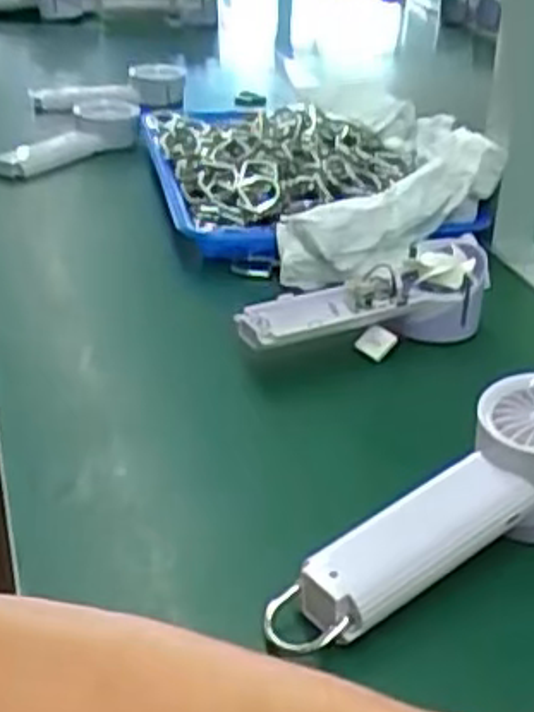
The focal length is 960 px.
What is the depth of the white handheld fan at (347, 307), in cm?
62.8
